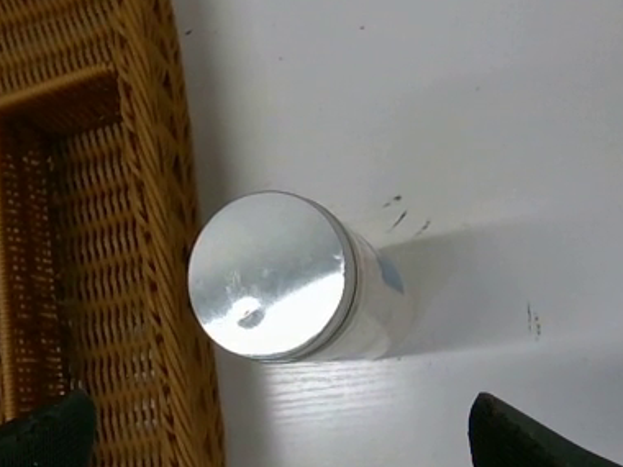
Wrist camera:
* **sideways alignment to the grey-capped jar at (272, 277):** left: 0.5 cm
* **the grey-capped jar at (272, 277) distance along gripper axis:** 6.7 cm
